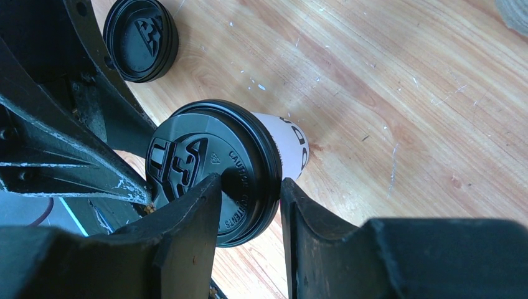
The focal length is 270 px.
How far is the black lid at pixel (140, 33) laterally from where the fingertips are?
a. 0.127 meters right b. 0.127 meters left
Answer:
b
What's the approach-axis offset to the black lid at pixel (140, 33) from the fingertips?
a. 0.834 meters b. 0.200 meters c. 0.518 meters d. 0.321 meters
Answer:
b
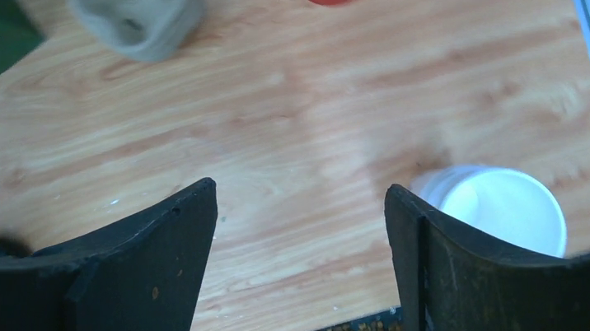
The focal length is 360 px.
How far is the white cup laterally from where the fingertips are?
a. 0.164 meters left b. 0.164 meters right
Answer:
b
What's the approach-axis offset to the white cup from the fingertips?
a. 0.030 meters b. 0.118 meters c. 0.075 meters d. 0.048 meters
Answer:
d
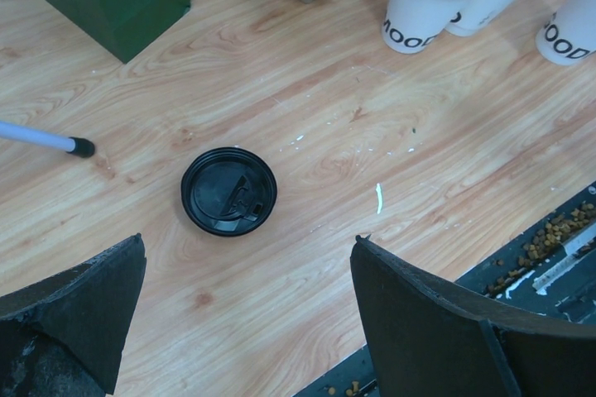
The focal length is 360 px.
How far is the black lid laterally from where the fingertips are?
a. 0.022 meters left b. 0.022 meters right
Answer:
a
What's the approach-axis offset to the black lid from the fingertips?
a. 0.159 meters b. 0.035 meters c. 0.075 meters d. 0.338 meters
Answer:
a
